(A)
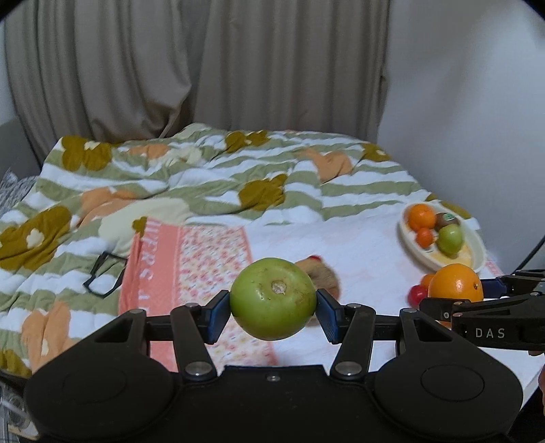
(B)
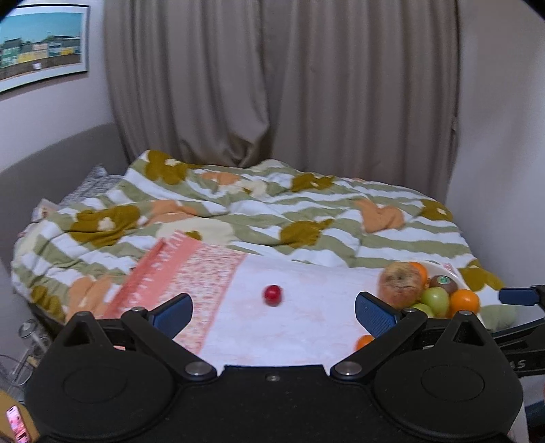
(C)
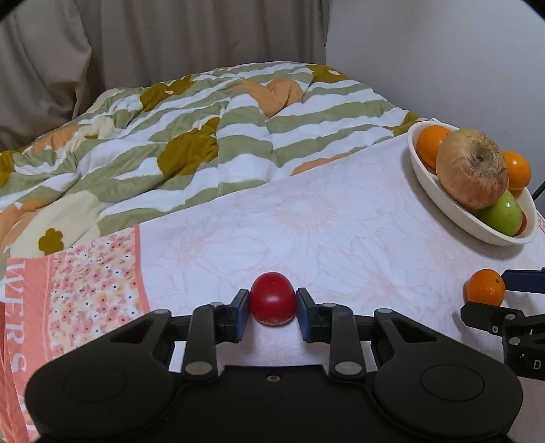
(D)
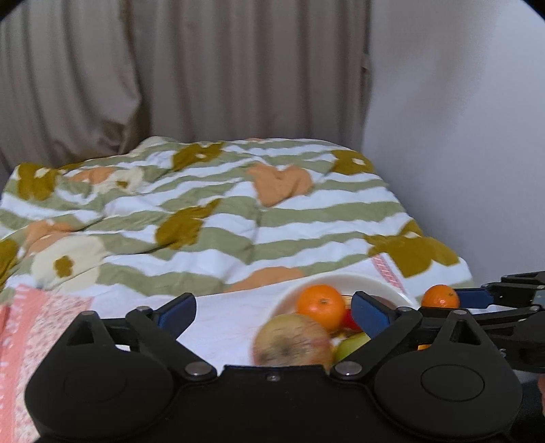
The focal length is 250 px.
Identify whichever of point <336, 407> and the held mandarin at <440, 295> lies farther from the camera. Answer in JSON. {"result": "held mandarin at <440, 295>"}
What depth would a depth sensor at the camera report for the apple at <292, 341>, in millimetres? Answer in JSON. {"result_mm": 189}
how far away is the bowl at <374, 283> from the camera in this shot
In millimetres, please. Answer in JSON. {"result_mm": 298}
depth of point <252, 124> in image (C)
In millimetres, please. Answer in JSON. {"result_mm": 571}
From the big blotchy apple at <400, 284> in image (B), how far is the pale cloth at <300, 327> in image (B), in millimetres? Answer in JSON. {"result_mm": 162}
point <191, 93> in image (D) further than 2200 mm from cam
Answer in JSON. {"result": false}
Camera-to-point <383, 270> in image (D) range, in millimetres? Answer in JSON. {"result_mm": 356}
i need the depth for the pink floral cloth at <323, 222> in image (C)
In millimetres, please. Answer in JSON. {"result_mm": 208}
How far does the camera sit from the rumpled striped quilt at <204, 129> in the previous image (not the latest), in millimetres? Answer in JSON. {"result_mm": 600}
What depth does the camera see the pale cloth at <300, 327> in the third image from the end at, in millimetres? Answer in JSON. {"result_mm": 369}
